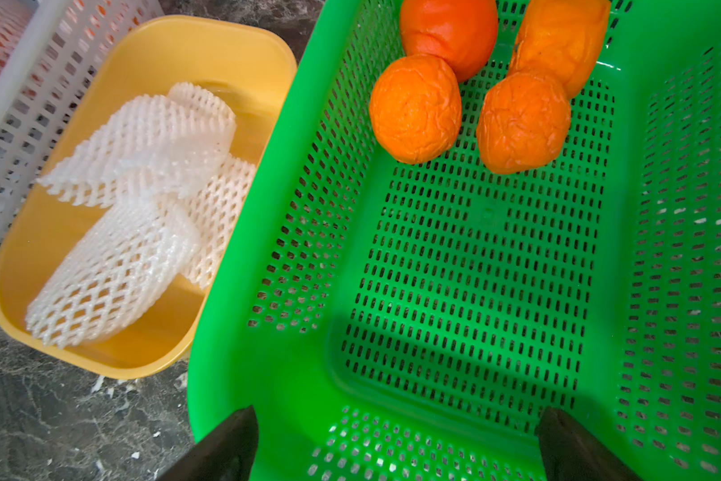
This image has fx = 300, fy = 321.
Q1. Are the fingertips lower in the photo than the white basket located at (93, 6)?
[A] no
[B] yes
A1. B

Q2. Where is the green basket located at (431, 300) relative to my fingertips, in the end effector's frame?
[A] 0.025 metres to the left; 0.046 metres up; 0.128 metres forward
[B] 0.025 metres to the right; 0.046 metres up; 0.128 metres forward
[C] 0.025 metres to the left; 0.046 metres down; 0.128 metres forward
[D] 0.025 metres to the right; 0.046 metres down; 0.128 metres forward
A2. D

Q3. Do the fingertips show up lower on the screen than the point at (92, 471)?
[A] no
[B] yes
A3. A

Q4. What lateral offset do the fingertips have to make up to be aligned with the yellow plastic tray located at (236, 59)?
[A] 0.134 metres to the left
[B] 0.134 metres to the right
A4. A

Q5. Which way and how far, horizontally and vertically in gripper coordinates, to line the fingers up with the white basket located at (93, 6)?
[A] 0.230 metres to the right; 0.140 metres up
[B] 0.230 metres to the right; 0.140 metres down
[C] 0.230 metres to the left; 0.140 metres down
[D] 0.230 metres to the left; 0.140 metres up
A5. D

